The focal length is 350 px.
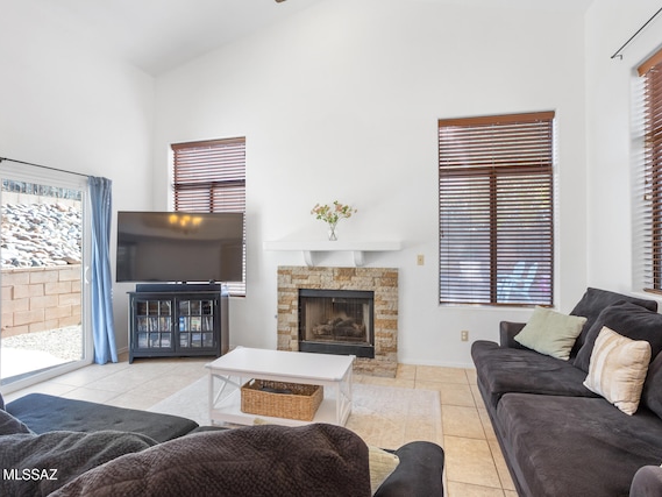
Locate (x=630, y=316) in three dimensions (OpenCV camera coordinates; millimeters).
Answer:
(1785, 403, 2115)

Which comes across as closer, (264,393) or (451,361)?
(264,393)

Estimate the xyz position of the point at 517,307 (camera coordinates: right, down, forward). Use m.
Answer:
(1.89, 0.60, 3.59)

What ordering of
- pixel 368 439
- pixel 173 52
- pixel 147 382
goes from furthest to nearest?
pixel 173 52 > pixel 147 382 > pixel 368 439

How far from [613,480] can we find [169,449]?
150 centimetres

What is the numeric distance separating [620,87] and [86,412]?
4.27 m

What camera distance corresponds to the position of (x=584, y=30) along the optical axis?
3.42 m

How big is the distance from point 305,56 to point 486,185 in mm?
2514

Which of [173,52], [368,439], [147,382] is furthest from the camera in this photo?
[173,52]

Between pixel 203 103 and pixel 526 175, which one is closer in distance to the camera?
pixel 526 175

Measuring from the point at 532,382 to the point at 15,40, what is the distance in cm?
480

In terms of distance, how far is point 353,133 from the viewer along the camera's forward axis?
3.92 meters

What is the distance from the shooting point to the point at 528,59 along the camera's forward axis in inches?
138

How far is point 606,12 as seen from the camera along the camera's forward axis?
3.04m

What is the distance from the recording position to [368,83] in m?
3.89

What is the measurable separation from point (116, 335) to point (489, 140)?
4.75m

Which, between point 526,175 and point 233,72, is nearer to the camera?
point 526,175

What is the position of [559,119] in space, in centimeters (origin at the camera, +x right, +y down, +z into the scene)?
(223, -126, 346)

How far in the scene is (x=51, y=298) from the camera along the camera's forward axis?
3.54 metres

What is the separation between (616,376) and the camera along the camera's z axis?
1.84m

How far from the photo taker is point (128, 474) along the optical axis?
52cm

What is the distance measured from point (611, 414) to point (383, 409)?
149 centimetres

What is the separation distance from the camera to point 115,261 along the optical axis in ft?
13.2
